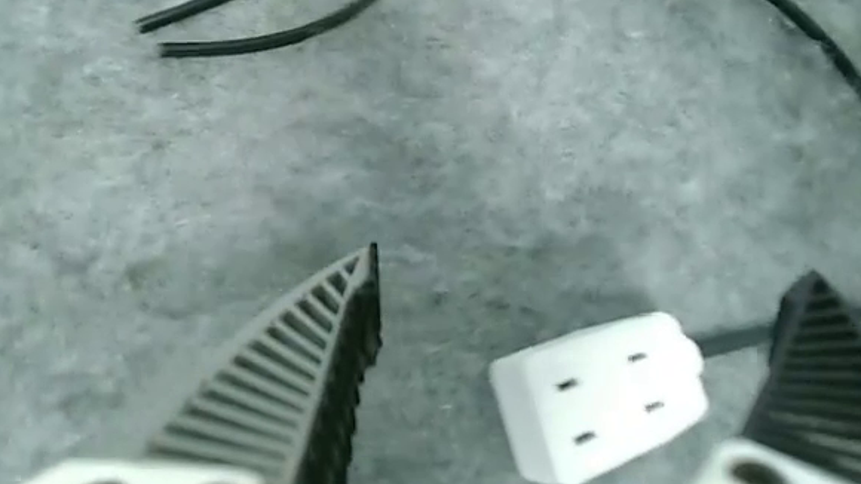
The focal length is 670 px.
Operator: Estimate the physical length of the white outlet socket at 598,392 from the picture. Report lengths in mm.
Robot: 53 mm.
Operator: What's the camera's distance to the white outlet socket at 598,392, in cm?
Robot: 15.8 cm.
